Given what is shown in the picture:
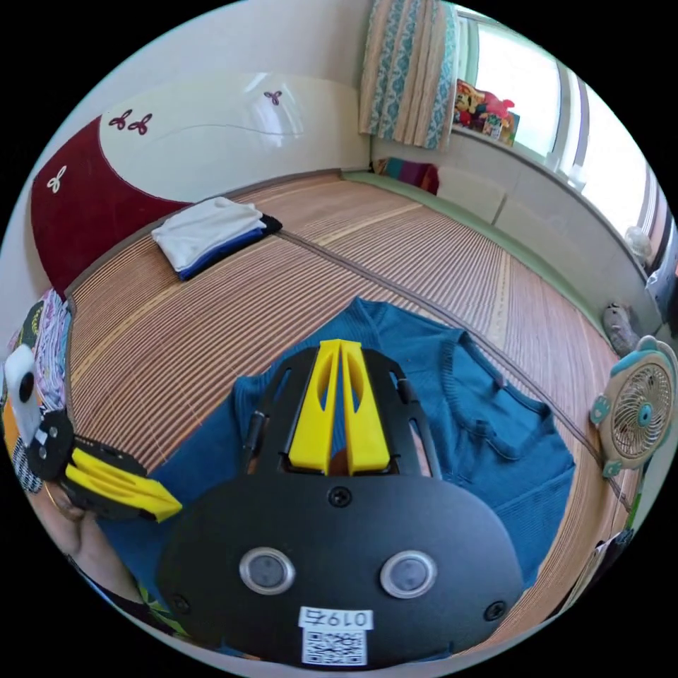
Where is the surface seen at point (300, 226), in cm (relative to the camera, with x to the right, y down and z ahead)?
(-16.3, -46.0, 68.8)

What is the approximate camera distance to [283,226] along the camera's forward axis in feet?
2.249

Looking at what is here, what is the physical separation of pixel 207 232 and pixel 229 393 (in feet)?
2.154

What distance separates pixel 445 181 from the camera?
1353mm

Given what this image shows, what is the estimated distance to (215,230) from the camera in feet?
1.922

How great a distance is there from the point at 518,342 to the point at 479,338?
173 millimetres

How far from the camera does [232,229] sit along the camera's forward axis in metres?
0.592

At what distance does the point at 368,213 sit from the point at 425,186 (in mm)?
1320

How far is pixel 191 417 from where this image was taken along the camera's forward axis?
0.927ft

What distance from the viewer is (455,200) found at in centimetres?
139.8

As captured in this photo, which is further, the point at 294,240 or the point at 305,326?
the point at 294,240

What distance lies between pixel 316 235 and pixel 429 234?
517 mm

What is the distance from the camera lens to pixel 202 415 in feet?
0.945

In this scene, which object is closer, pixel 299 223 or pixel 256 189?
pixel 299 223

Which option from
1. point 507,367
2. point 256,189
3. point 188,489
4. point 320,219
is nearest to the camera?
point 188,489

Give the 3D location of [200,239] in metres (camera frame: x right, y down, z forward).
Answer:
(-0.519, -0.382, 0.557)

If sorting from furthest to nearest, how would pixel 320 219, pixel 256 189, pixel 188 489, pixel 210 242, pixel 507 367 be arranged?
1. pixel 256 189
2. pixel 320 219
3. pixel 210 242
4. pixel 507 367
5. pixel 188 489

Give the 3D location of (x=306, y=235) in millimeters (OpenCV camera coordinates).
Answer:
(-129, -388, 641)

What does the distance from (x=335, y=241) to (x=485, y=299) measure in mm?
533

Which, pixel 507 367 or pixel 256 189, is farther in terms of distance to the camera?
pixel 256 189

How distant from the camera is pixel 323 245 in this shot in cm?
60.2

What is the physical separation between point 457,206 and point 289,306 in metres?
1.920

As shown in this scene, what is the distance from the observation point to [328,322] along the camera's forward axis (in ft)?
1.362
